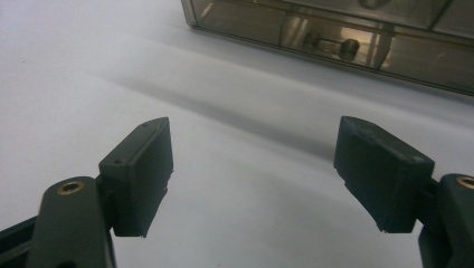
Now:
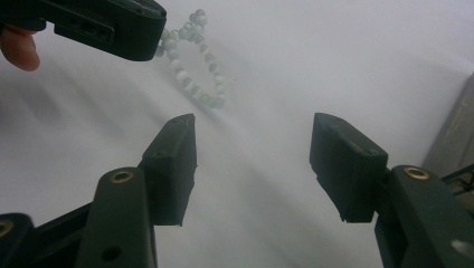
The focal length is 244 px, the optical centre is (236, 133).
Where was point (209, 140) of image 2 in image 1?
[59, 39]
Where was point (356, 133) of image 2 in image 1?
on the gripper
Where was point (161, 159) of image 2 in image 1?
on the gripper
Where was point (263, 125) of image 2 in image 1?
[97, 21]
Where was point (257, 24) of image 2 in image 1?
out of view
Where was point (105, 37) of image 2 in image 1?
moved
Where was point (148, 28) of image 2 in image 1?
moved
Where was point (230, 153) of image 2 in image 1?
[74, 41]
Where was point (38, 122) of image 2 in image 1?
out of view
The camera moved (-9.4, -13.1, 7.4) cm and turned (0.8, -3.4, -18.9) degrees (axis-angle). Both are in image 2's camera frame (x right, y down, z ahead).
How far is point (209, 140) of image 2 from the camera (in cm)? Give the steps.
In image 1: (59, 39)
Lens distortion: small
Corrected for the turn = (59, 39) rotated by (-0.8, 3.4, 18.9) degrees = (118, -2)
Disparity in y = -2 − 140 = -142 px
Pixels from centre = -2 − 133 = -135 px
Depth = (focal length × move down − pixels from centre × move ahead) / disparity = (244 × (-13.1) − (-135) × 7.4) / (-142) = (-3196.4 − (-999)) / (-142) = -2197.4 / (-142) = 15.5 cm
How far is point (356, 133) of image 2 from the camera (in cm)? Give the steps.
In image 1: it moves with the camera, so can't triangulate
Estimated depth ≈ 8.4 cm
